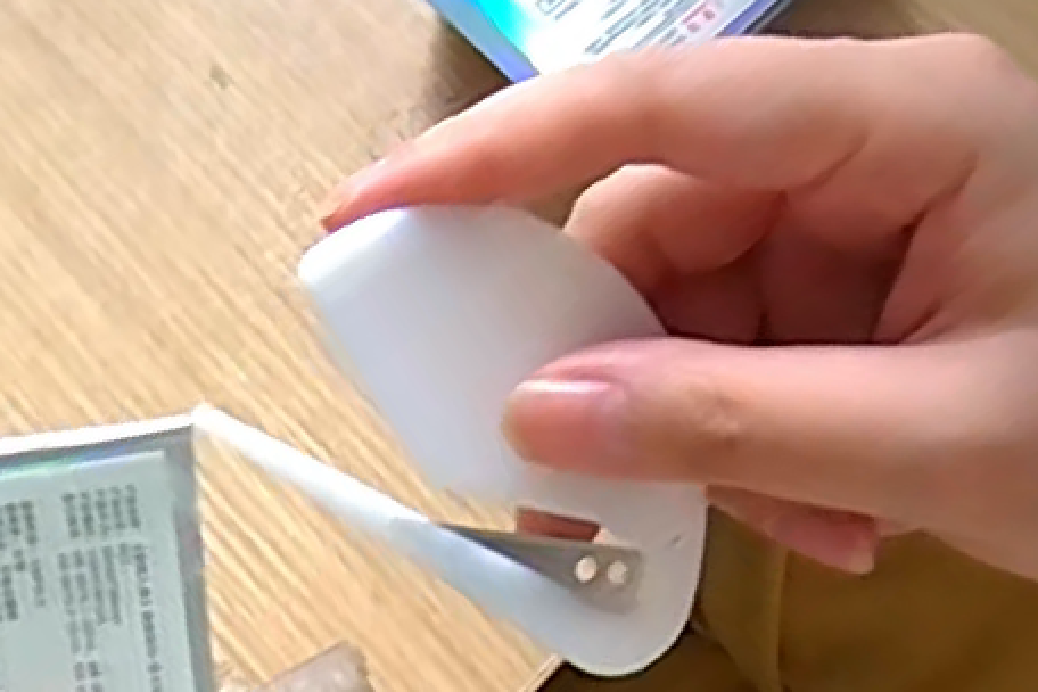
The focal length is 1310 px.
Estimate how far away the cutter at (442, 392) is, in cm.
17.5
